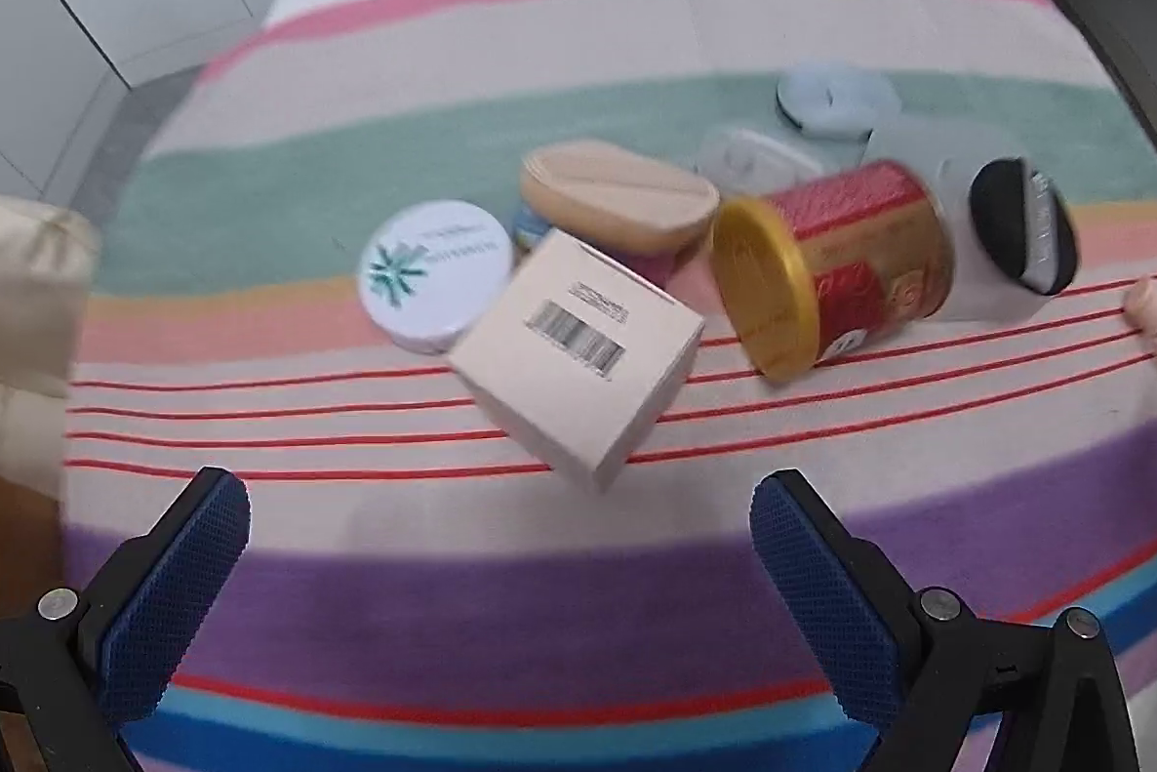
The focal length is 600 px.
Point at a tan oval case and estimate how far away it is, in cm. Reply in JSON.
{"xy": [620, 206], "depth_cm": 17.9}
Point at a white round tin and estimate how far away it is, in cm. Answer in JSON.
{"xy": [437, 274], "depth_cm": 20.6}
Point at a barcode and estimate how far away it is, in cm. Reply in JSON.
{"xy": [585, 350], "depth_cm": 15.2}
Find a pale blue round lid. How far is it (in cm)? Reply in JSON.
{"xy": [835, 103], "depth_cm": 21.6}
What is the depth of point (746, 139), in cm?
21.1
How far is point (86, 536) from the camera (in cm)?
19.5
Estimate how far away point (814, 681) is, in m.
0.136
